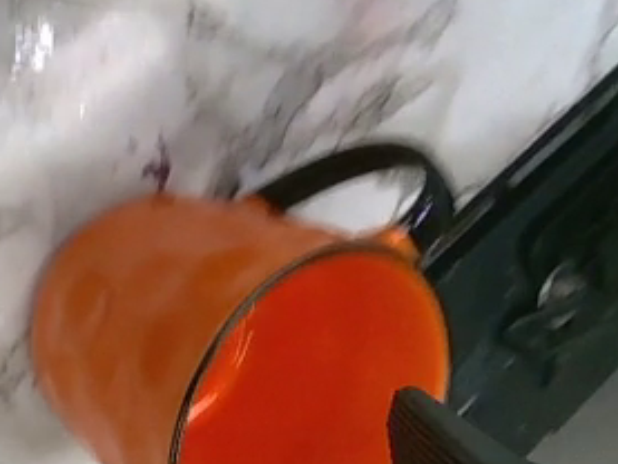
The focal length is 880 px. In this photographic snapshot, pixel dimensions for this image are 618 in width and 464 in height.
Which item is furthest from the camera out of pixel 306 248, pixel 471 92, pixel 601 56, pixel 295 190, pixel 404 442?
pixel 601 56

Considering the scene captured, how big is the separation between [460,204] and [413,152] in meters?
0.048

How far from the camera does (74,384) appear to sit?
217 millimetres

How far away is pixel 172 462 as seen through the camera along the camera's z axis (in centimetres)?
18.1

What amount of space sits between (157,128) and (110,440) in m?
0.098

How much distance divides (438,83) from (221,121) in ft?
0.318

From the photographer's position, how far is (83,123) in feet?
0.795

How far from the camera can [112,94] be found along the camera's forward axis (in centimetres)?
24.6

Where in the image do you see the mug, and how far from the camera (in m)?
[248, 404], 0.266 m

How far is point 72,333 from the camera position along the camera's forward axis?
21.9cm

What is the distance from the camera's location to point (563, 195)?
395 mm

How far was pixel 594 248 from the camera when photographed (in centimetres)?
40.9

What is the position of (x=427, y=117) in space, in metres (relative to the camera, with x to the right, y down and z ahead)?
(0.043, -0.042, 0.333)

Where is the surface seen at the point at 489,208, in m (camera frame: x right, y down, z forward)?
(0.073, -0.009, 0.369)

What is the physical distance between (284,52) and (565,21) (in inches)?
5.72

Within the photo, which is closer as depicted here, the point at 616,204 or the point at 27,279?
the point at 27,279

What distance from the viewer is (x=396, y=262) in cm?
20.9

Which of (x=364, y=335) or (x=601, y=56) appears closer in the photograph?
(x=364, y=335)
